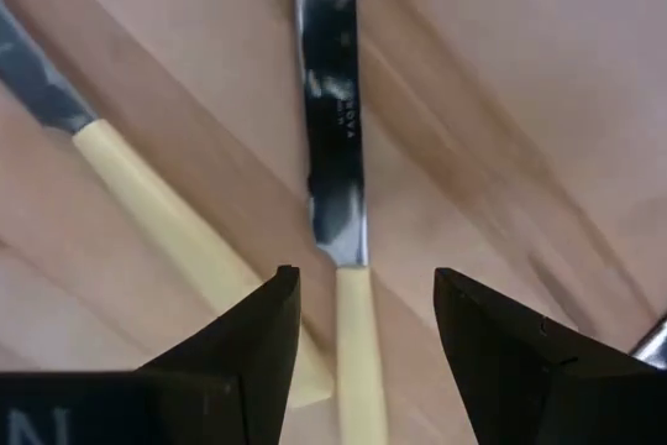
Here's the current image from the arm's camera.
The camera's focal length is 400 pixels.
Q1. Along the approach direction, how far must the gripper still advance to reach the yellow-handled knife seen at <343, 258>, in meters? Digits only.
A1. 0.017

